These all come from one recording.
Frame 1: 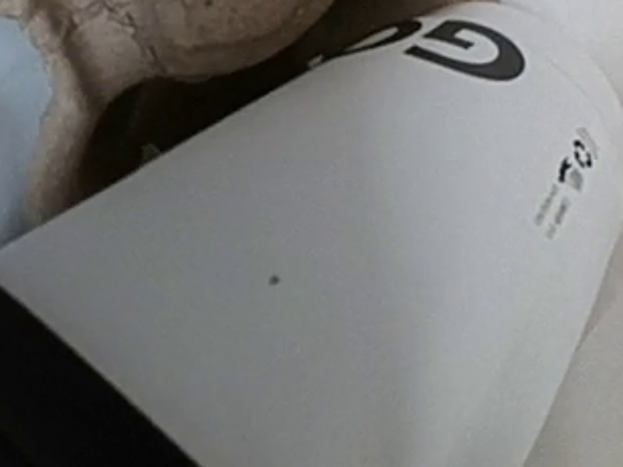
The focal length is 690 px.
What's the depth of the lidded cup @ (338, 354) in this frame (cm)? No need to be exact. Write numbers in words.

seven centimetres

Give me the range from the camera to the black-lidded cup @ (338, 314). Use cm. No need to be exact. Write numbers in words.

seven centimetres

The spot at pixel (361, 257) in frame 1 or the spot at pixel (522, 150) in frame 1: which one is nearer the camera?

the spot at pixel (361, 257) in frame 1

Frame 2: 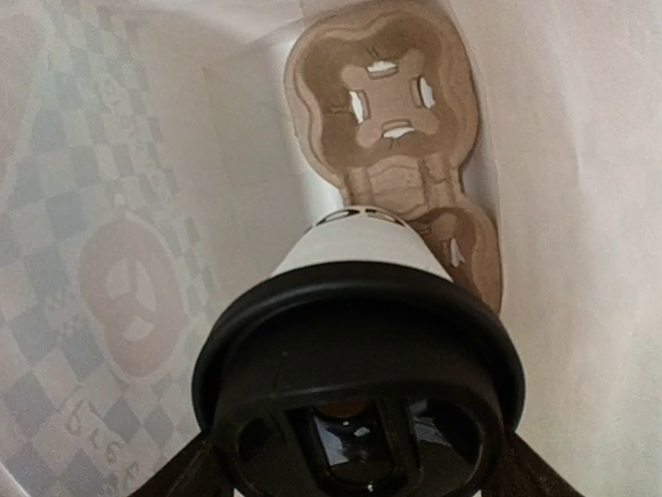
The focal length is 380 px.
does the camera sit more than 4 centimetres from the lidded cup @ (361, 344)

yes

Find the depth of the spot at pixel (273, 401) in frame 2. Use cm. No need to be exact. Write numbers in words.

seven centimetres

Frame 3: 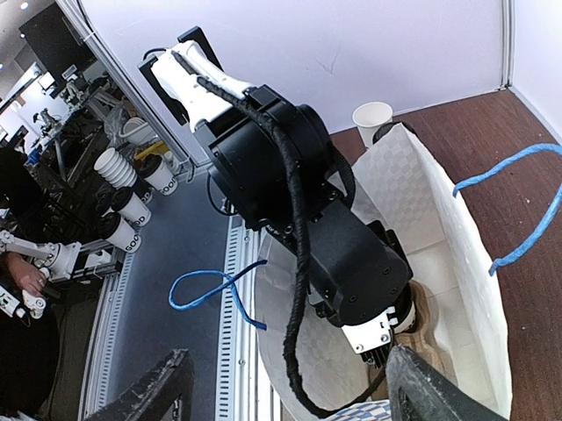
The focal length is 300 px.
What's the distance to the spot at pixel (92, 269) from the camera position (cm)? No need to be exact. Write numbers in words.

eighty-one centimetres

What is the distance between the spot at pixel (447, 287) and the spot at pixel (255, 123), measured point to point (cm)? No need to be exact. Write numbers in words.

forty-two centimetres

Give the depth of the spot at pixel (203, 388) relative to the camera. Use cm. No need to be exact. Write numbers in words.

forty-eight centimetres

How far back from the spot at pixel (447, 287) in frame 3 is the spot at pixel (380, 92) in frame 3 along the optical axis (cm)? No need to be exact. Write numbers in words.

thirty-one centimetres

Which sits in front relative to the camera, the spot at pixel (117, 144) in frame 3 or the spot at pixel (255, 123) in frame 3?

the spot at pixel (255, 123) in frame 3

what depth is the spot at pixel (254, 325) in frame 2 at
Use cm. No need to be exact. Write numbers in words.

eight centimetres

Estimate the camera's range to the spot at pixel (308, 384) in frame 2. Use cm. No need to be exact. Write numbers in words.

seven centimetres

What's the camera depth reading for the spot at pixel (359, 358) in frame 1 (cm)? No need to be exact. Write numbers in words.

seven centimetres

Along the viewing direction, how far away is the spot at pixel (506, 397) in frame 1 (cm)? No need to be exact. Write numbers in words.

nine centimetres

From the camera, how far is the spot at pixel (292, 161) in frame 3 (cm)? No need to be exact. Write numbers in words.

eighteen centimetres

